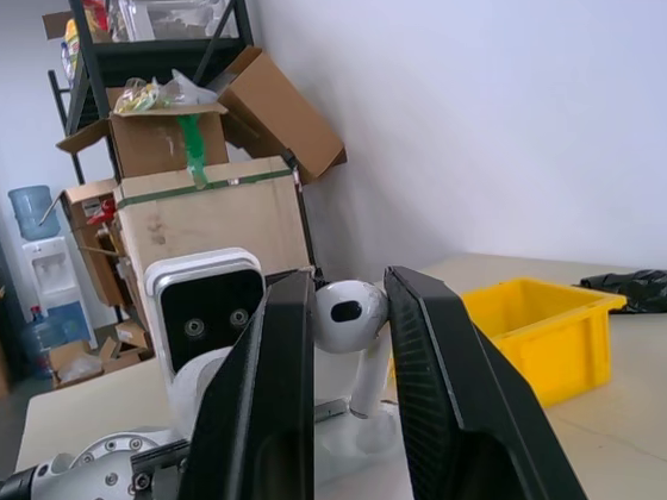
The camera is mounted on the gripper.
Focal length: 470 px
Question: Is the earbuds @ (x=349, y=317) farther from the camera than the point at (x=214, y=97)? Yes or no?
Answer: No

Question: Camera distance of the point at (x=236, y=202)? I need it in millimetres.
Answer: 1041 mm

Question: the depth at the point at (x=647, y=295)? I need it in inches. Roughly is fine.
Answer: 21 in

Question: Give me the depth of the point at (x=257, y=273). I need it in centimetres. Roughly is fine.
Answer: 19 cm

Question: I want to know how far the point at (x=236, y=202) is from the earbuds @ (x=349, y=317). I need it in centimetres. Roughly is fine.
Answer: 98 cm

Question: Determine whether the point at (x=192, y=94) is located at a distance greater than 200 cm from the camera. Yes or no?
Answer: No

